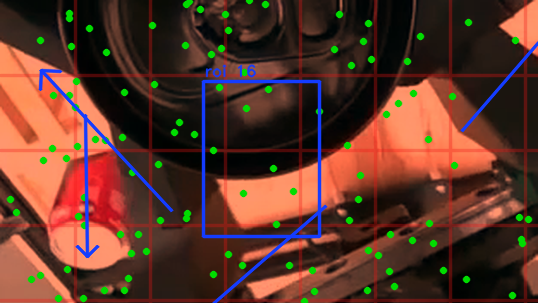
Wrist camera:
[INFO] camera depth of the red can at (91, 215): 44.2 centimeters.
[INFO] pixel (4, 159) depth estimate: 33.5 centimeters.
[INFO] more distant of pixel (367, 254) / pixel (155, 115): Pixel (367, 254).
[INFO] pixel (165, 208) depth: 13.0 centimeters.
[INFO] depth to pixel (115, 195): 46.4 centimeters.
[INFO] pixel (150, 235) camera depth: 13.2 centimeters.
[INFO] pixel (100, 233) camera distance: 44.6 centimeters.
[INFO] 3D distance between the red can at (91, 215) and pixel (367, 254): 34.8 centimeters.
